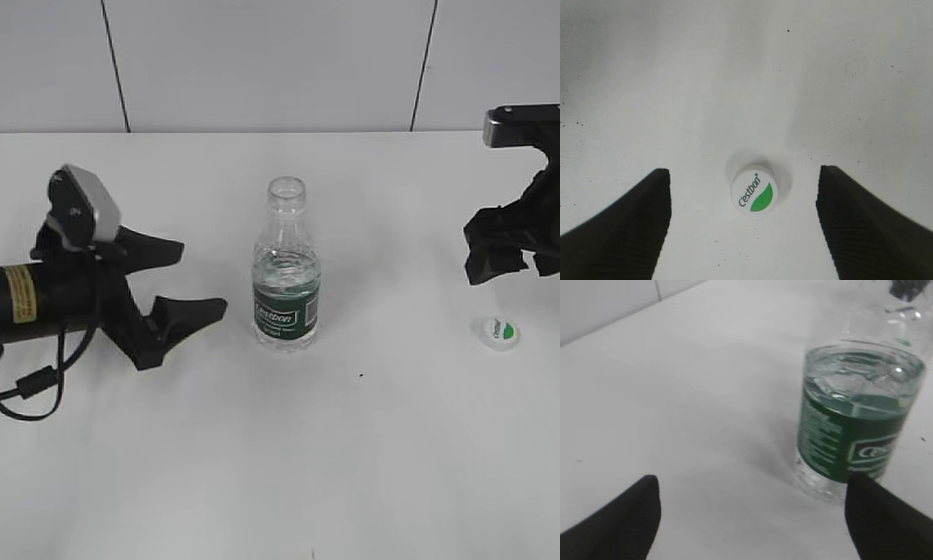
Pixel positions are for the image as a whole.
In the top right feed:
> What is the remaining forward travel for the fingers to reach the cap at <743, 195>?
43 millimetres more.
